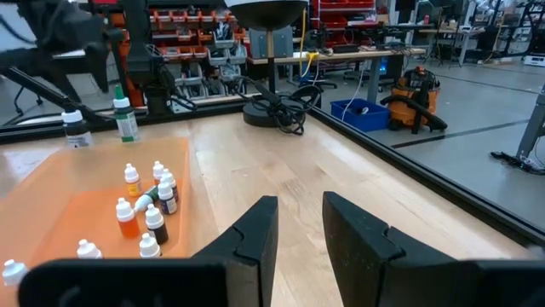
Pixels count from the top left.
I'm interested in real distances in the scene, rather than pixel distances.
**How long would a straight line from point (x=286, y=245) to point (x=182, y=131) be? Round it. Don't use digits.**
seventeen inches

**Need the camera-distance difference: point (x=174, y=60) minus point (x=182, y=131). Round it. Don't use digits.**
fifty-eight inches

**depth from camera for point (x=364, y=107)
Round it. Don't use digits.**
one hundred ten inches

